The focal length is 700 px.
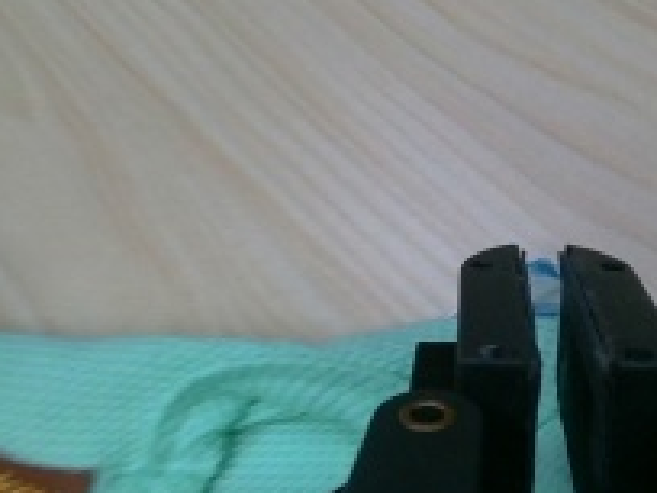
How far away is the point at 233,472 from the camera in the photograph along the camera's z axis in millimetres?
139

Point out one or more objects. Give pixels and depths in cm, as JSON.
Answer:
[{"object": "brown label", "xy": [1, 484], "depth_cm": 15.3}, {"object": "cloth", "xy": [111, 397], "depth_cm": 15.4}]

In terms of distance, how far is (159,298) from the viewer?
0.180m

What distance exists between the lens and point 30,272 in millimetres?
193

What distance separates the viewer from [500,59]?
0.194 metres

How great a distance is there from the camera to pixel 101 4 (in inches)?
9.51

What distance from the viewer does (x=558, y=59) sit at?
0.190m

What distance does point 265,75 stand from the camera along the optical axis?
21.0cm

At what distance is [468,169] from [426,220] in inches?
0.73

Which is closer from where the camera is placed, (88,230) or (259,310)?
(259,310)

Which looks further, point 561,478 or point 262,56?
point 262,56

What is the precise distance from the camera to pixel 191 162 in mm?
200

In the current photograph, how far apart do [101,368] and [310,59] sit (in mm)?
103

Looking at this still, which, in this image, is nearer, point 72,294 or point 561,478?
point 561,478

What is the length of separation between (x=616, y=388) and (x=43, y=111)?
0.199 metres

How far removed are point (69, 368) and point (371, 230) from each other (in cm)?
7.4

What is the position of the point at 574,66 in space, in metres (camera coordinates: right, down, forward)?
(0.069, -0.051, 0.188)

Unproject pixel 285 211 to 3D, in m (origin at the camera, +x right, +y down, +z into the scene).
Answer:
(-0.010, -0.009, 0.185)
